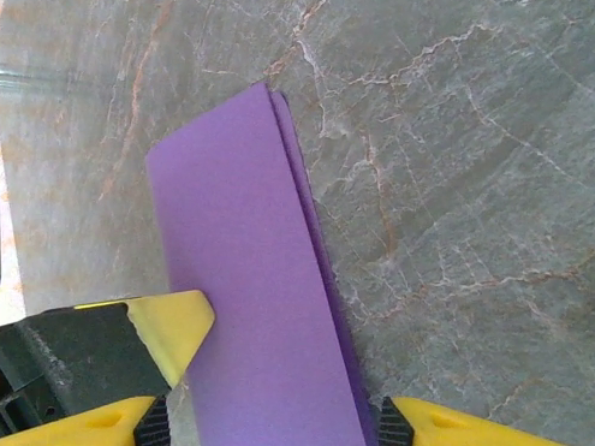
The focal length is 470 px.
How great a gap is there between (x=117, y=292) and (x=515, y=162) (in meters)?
0.304

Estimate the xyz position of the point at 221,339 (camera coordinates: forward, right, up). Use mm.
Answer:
(226, -37, -57)

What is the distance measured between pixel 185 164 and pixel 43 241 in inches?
13.51

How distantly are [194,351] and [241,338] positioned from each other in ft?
0.140

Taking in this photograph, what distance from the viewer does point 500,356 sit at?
5.23 inches

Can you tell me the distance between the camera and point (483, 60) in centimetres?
13.2

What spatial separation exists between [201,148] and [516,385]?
0.173m

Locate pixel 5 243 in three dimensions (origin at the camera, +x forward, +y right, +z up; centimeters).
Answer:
(66.0, -42.7, -3.0)

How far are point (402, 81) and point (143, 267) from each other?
0.222 metres

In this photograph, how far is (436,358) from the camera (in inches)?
5.82

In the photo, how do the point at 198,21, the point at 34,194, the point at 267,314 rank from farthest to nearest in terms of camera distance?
the point at 34,194 > the point at 198,21 > the point at 267,314

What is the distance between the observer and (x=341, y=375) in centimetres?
17.4

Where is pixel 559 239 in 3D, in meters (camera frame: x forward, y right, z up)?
(0.120, 0.065, -0.004)

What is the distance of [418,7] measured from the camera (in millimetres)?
145

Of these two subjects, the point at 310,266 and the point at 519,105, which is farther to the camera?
the point at 310,266

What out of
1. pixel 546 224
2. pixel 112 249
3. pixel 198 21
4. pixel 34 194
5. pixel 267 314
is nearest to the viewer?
pixel 546 224

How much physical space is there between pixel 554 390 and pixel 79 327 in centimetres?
14.5

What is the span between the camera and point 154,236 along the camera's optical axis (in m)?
0.293

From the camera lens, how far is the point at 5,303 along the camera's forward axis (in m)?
0.654

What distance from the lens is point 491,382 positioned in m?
0.135

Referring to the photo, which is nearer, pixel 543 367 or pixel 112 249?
pixel 543 367

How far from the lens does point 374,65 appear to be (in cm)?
15.9
